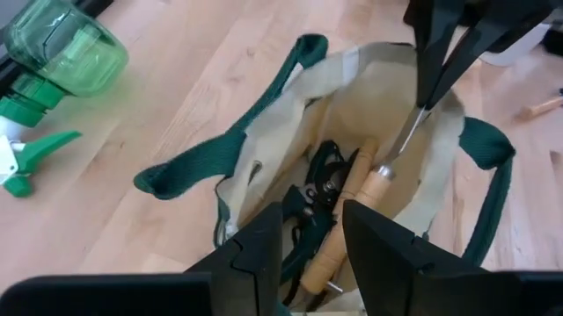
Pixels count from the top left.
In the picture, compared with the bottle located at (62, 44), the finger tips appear lower.
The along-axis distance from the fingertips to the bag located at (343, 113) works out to 17 centimetres.
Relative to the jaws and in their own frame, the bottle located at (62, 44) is 21 centimetres to the left, 7 centimetres up and 17 centimetres forward.
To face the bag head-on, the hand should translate 5 centimetres to the right and 1 centimetre up.
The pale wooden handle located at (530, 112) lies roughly 45 centimetres from the fingertips.
